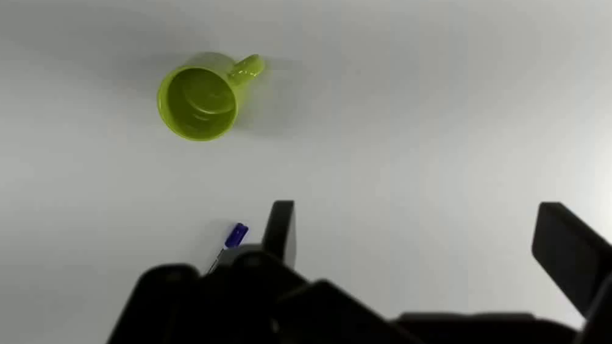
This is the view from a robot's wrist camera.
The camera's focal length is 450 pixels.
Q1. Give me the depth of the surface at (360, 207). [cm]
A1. 65.3 cm

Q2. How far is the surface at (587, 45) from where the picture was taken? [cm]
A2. 55.7 cm

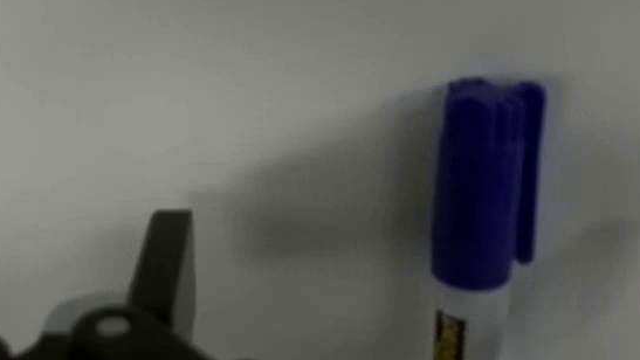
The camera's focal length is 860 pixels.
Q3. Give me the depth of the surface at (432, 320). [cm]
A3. 18.7 cm

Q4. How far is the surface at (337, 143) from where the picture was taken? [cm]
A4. 16.9 cm

